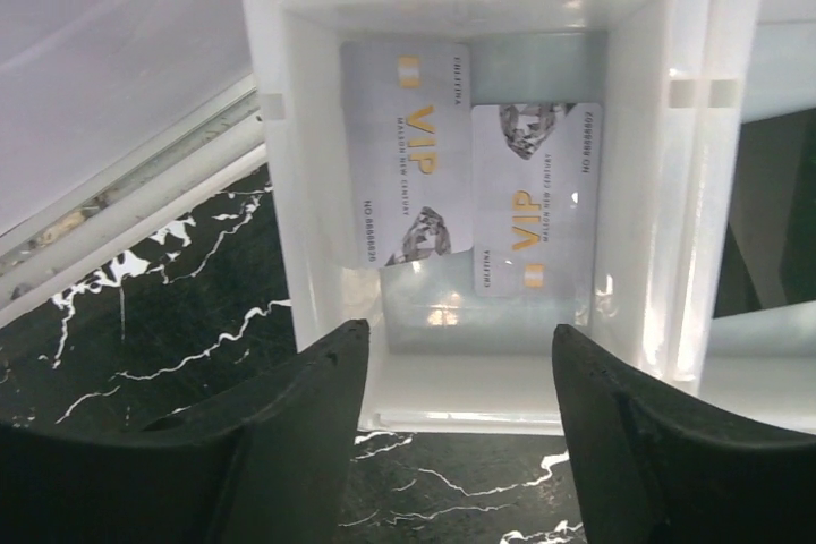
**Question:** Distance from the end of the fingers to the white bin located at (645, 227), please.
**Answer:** roughly 6.5 cm

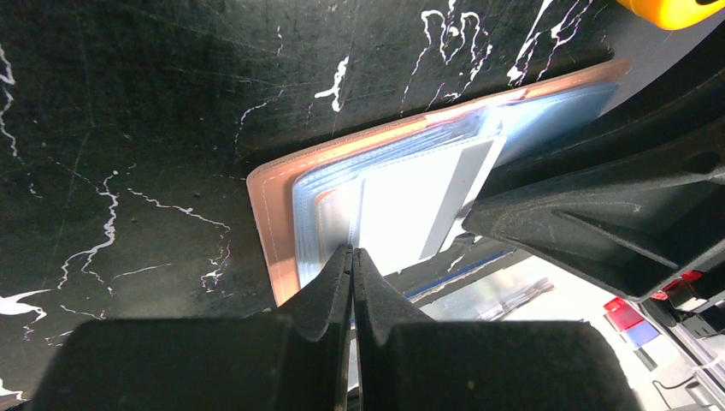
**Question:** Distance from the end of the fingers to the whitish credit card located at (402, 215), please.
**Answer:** roughly 2.6 cm

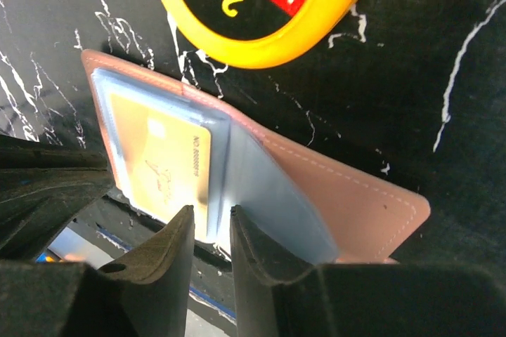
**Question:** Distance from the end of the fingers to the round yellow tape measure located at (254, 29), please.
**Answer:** roughly 9.2 cm

